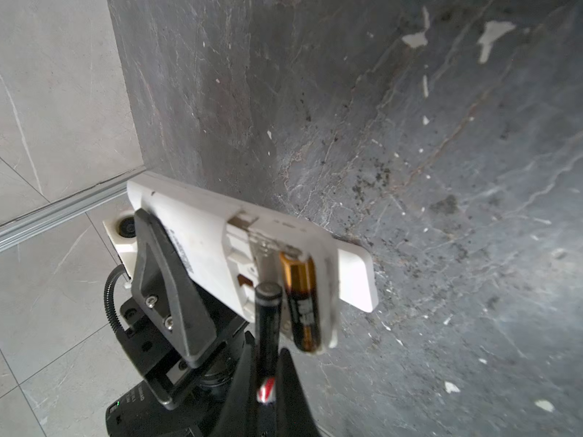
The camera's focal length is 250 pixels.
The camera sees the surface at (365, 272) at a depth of 177 millimeters.
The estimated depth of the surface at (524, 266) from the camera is 115 millimeters.
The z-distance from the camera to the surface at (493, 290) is 129 millimeters.
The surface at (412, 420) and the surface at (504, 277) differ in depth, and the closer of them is the surface at (504, 277).
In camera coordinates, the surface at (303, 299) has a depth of 76 millimeters.
